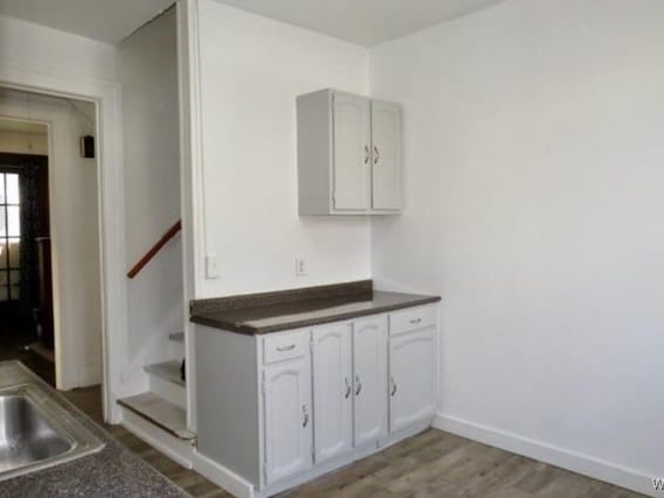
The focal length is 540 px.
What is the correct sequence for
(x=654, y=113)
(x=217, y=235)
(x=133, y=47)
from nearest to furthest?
(x=654, y=113), (x=217, y=235), (x=133, y=47)

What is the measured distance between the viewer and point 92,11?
3083mm

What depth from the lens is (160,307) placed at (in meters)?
3.93

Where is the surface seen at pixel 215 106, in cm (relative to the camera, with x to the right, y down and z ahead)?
(-64, -78, 297)

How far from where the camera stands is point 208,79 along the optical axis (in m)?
2.94

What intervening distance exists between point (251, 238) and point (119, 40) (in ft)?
5.37

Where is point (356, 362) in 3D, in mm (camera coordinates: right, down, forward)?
(135, 621, 2941)

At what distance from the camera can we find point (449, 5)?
3.02 meters

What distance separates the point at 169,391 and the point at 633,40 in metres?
3.33

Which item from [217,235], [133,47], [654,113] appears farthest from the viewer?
[133,47]

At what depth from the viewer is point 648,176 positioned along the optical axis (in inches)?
98.5

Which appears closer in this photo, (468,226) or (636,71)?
(636,71)

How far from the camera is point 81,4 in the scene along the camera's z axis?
2980mm

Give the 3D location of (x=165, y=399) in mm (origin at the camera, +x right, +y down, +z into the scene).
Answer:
(-1111, 1004, 3610)

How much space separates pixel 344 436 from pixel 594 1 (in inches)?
102

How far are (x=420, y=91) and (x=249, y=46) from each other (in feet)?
3.66

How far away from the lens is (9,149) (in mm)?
6208

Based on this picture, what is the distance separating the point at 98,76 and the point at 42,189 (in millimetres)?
3199

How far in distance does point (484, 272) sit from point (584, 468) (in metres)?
1.15

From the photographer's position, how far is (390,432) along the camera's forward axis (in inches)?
123

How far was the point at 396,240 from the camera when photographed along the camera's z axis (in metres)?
3.67

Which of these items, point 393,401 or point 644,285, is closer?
point 644,285

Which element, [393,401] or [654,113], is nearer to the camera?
[654,113]
